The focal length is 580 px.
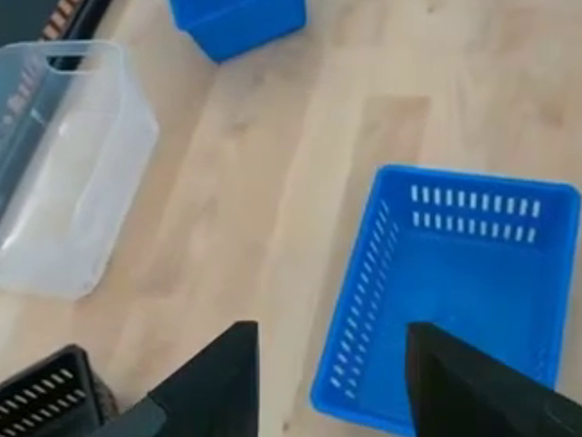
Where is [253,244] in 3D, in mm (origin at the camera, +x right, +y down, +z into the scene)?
(-27, 19, 419)

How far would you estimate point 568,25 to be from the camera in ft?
1.439

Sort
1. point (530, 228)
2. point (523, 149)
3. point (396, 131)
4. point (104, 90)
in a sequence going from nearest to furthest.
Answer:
point (530, 228) < point (523, 149) < point (396, 131) < point (104, 90)

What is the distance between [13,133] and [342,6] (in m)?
0.307

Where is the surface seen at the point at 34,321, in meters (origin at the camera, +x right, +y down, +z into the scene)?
(-0.197, 0.079, 0.437)

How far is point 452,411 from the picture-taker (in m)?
0.082

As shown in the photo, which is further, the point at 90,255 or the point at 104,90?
the point at 104,90

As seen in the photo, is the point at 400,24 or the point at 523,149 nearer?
the point at 523,149

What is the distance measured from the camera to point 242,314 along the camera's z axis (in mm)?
393

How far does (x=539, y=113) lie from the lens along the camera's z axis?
16.06 inches

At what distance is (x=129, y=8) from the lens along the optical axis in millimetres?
596

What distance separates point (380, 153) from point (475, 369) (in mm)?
355

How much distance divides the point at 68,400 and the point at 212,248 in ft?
0.466

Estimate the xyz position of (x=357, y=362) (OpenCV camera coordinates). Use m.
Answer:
(0.039, 0.085, 0.338)

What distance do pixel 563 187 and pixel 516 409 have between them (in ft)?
0.907

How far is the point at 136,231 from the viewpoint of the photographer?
45.3 centimetres

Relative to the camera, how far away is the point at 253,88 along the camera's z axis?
1.623ft

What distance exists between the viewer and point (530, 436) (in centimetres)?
6.3

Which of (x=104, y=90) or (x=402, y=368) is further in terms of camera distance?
(x=104, y=90)

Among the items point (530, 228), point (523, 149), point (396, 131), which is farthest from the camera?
point (396, 131)

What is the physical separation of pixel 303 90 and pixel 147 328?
225 millimetres

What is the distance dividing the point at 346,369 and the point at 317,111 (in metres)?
0.218

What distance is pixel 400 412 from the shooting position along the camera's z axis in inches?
13.03
